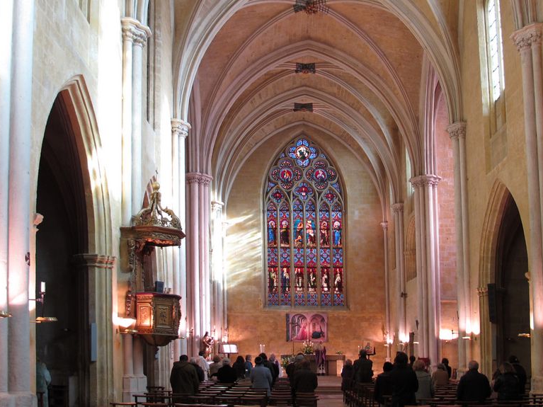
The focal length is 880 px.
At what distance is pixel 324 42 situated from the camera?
101 ft

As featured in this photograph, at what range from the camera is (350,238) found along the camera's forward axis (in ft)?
132

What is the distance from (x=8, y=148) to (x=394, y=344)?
27.5 metres

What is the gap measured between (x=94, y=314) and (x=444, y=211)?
1767cm

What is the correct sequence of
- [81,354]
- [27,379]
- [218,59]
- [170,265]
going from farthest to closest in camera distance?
[218,59]
[170,265]
[81,354]
[27,379]

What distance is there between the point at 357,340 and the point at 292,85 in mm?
11740

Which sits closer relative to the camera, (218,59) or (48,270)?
(48,270)

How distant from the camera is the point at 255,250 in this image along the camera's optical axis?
4043cm

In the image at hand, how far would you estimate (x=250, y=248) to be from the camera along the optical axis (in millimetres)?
40436

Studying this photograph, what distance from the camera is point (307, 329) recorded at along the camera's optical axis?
128 feet

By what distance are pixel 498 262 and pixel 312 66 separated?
1444 centimetres

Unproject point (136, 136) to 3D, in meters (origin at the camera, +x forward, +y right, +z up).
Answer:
(16.90, -2.59, 1.27)

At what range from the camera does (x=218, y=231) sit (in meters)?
37.7

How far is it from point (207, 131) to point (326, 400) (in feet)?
35.1

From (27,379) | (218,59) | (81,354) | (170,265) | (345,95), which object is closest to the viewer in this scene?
(27,379)

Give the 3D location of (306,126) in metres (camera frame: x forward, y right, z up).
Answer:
(40.72, 1.64, 3.57)

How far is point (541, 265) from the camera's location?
16551mm

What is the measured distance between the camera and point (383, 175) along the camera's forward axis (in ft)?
129

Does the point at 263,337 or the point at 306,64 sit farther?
the point at 263,337

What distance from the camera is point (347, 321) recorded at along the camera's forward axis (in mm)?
39186

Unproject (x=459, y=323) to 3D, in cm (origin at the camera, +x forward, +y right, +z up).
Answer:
(2245, 481, -308)

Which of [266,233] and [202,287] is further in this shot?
[266,233]

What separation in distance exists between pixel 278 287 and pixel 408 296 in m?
8.55
